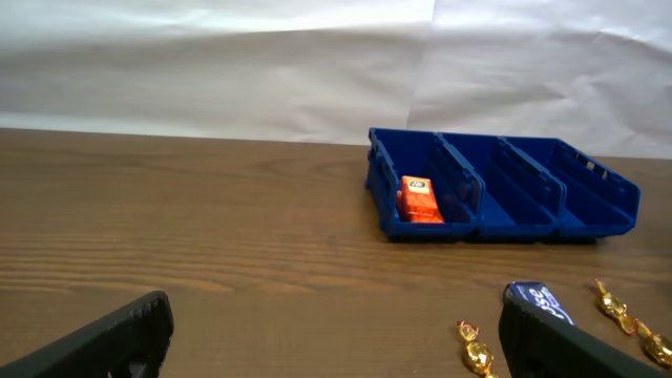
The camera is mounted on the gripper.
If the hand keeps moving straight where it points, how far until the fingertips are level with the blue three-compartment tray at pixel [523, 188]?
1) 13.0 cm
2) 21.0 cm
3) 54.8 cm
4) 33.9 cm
4)
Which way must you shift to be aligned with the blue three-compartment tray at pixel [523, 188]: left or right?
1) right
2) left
1)
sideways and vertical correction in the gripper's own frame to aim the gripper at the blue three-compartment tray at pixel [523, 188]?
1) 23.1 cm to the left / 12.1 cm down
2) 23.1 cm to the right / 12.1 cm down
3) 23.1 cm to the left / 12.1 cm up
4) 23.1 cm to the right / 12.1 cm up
2)
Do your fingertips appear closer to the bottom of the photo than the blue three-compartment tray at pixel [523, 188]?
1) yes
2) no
1)
